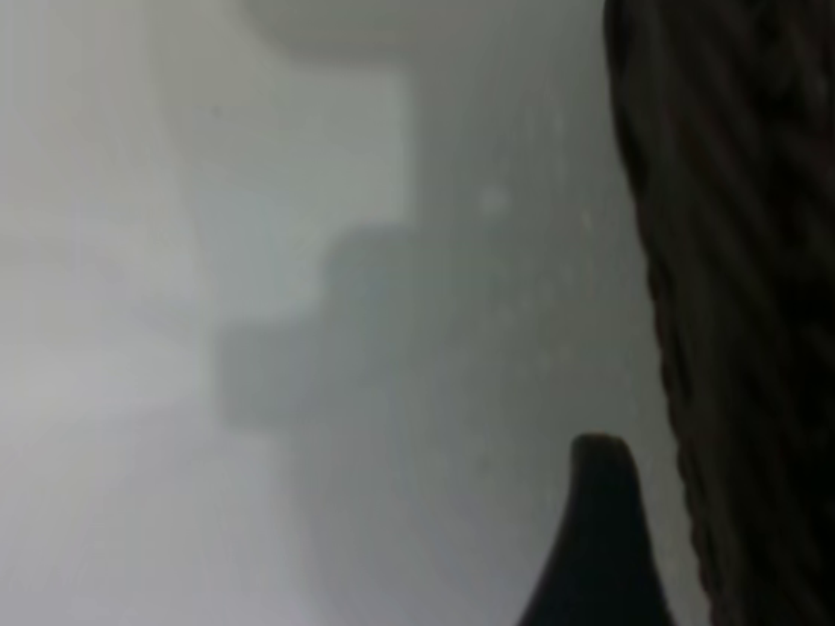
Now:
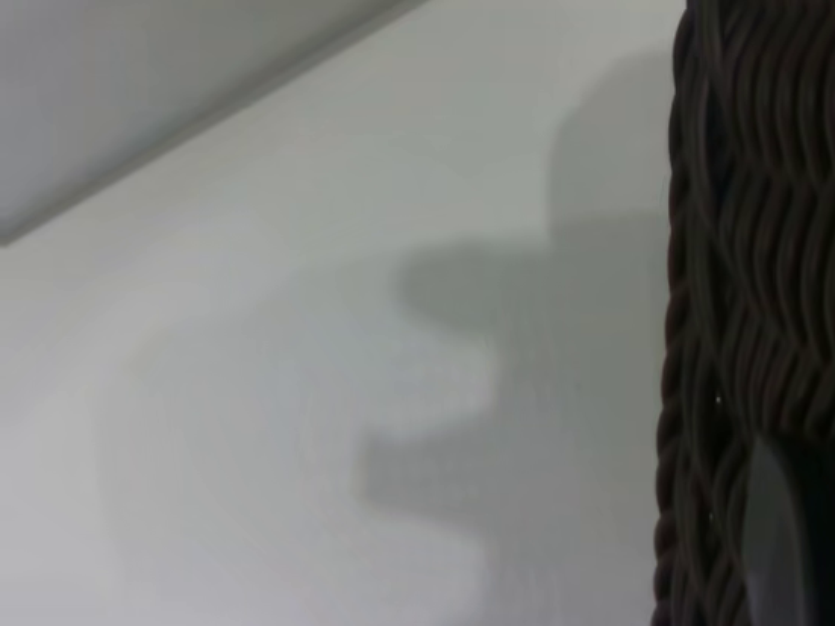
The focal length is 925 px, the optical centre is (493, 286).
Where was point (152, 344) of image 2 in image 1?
out of view
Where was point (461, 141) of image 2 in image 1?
out of view
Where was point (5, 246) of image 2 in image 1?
out of view
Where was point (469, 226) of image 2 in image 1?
out of view
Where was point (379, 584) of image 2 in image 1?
out of view
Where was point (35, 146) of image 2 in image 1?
out of view
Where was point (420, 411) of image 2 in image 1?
out of view
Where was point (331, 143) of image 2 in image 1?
out of view
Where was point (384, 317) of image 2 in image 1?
out of view
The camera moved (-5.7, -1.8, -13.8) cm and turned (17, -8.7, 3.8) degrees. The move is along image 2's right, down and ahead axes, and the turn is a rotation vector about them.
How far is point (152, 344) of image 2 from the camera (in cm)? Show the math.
Same point in image 1: out of view, so can't triangulate
Depth by eye: about 37.7 cm
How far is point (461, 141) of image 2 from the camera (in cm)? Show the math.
Same point in image 1: out of view, so can't triangulate
Depth by eye: about 37.7 cm
